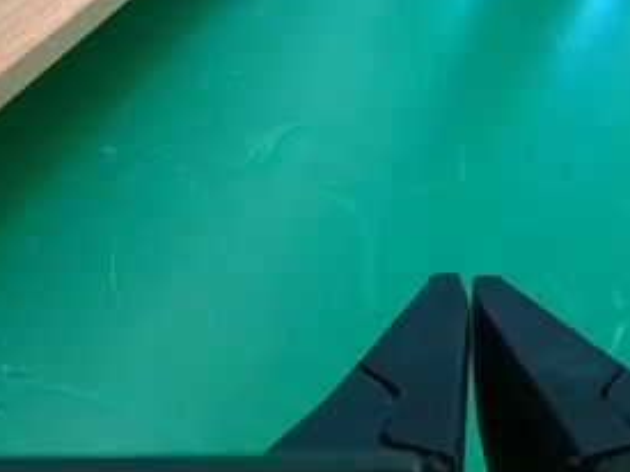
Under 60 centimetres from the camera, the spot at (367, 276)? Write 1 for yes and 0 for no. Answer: 1
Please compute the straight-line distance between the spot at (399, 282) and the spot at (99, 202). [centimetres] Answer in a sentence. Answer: A straight line from the spot at (399, 282) to the spot at (99, 202) would be 9.7 centimetres long.
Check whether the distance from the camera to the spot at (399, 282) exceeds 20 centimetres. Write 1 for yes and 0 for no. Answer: 1
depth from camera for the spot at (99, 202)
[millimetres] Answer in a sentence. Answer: The depth of the spot at (99, 202) is 236 millimetres.
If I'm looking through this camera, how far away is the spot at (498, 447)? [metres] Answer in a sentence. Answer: Seen from the camera, the spot at (498, 447) lies at a depth of 0.087 metres.
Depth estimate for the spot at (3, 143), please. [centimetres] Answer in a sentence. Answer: Along the camera's viewing axis, the spot at (3, 143) is 24.1 centimetres out.
